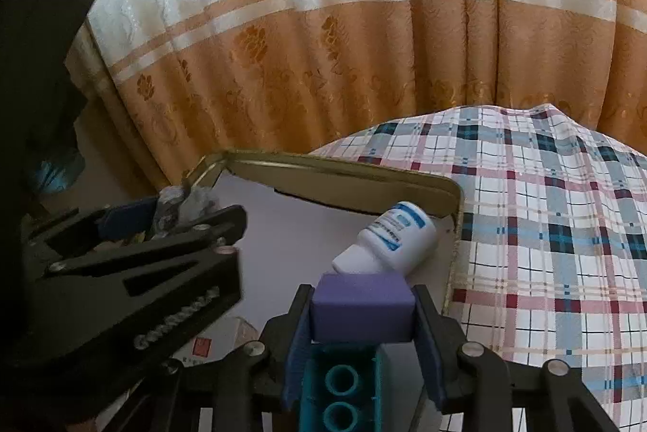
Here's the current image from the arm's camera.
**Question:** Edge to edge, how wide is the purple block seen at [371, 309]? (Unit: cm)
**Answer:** I'd put it at 3.8 centimeters.

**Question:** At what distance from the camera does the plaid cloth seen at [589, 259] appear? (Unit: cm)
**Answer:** Close to 16.3 centimeters.

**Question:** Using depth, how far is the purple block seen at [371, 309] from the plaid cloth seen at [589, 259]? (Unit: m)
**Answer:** Somewhere around 0.173 meters.

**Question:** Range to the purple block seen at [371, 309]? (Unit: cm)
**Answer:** Approximately 10.2 centimeters.

